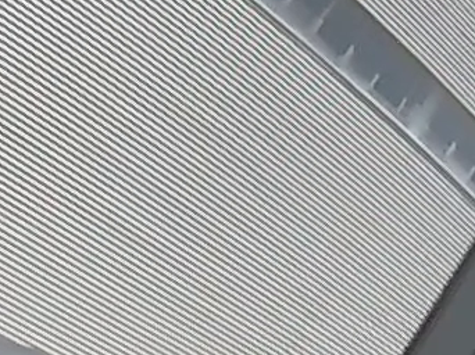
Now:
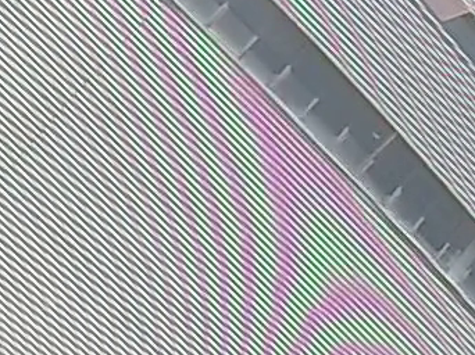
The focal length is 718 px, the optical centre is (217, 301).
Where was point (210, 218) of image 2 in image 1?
[154, 105]
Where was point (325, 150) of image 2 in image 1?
[263, 23]
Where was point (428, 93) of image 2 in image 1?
out of view
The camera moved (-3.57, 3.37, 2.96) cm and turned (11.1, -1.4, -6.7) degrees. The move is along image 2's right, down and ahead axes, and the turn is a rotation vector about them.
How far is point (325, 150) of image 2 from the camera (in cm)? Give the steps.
Same point in image 1: (263, 23)
Lens distortion: too large to triangulate
Depth ≈ 118.7 cm
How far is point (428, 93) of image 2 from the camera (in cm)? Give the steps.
Same point in image 1: out of view, so can't triangulate
Depth ≈ 124.1 cm
